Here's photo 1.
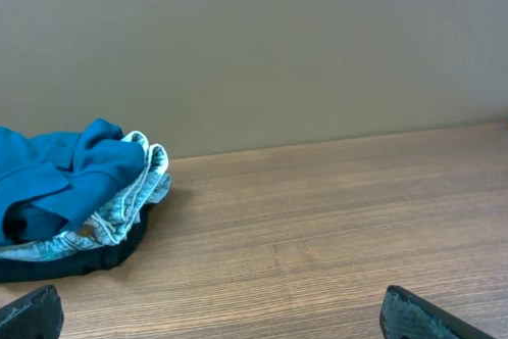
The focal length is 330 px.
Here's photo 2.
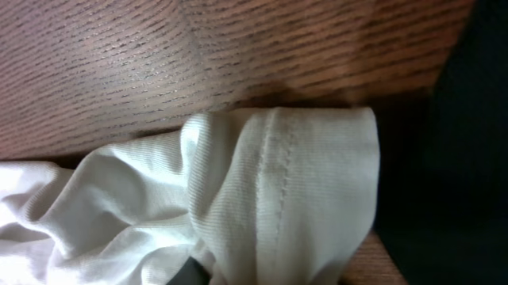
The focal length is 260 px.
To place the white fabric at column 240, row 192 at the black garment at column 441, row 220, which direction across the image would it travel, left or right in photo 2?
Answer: right
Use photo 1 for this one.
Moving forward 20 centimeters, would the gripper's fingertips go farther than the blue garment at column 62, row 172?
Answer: no
